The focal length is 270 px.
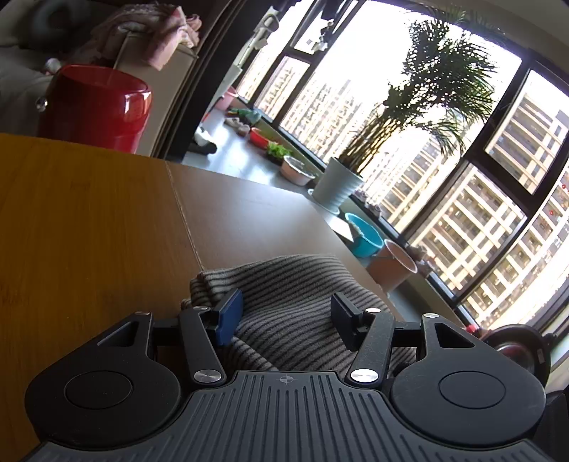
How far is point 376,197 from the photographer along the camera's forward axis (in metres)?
2.16

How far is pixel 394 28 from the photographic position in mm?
1915

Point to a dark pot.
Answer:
[516, 348]

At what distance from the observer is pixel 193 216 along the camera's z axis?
259mm

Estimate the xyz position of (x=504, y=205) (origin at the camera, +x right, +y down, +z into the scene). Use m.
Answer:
(1.581, -0.213, 1.423)

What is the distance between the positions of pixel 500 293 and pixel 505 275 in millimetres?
140

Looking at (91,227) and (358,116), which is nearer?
(91,227)

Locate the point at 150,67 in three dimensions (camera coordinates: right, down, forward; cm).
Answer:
(-37.4, -46.6, 56.1)

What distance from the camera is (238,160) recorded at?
81.20 inches

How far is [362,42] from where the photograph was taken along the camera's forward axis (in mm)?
2192

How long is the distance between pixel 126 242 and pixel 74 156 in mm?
137

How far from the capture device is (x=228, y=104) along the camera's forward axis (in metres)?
3.21

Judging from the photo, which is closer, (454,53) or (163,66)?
(163,66)

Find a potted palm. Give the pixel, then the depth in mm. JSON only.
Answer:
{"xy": [338, 185], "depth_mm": 1923}

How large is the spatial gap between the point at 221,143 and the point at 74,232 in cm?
218.0

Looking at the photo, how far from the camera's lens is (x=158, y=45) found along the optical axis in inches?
20.05

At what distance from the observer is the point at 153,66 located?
54.4 centimetres

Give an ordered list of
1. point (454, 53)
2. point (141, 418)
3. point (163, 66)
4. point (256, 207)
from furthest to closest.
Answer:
point (454, 53) > point (163, 66) > point (256, 207) > point (141, 418)

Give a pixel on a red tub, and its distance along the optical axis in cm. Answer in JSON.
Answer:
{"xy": [96, 107], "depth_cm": 33.6}

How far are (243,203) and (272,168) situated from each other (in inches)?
83.08
